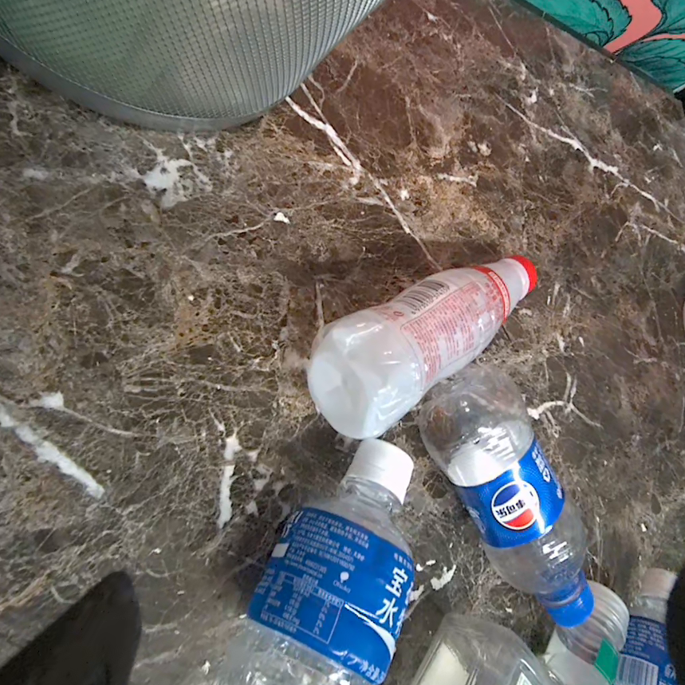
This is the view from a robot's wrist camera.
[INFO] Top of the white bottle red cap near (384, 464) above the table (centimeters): 5
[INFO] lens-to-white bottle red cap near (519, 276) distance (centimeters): 38
